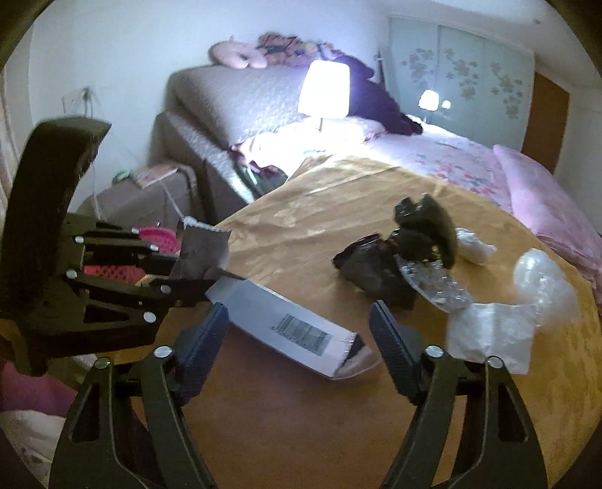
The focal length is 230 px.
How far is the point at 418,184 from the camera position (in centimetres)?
32.3

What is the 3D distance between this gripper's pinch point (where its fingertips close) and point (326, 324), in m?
0.02

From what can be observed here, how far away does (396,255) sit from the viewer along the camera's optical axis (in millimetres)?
147

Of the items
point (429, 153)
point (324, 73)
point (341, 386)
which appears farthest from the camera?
point (429, 153)

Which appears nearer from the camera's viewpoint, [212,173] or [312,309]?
[312,309]

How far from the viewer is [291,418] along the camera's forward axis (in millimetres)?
107

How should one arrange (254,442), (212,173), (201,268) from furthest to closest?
1. (212,173)
2. (201,268)
3. (254,442)

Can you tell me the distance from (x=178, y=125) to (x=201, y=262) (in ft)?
3.31

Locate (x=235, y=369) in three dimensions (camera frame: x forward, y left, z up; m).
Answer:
(0.129, 0.040, -0.077)

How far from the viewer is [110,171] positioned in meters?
0.80

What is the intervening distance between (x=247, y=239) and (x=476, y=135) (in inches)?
139.29

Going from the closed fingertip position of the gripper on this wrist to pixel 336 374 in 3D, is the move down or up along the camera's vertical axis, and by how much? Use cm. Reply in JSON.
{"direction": "down", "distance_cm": 2.6}

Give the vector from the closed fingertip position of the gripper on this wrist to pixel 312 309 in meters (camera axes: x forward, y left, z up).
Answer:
(0.036, -0.009, -0.009)

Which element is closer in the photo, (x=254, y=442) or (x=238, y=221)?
(x=254, y=442)

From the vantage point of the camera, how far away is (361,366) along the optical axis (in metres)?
0.10

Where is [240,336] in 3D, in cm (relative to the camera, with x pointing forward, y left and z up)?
(14.7, 4.0, -6.1)

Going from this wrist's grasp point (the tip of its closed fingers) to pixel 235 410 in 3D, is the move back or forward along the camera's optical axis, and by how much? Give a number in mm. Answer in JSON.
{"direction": "back", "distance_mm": 21}

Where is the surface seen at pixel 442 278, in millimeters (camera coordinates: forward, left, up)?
(151, -109, -24)

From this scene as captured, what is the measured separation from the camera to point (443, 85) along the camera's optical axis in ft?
7.02

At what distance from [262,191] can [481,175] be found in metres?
0.99

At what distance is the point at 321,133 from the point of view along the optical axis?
38.37 inches

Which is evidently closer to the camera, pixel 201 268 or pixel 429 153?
pixel 201 268

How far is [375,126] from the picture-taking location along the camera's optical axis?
1.09m

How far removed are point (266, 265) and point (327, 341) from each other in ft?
0.33

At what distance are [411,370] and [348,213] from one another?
20.7 centimetres

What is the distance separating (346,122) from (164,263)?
1109mm

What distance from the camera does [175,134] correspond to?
33.61 inches
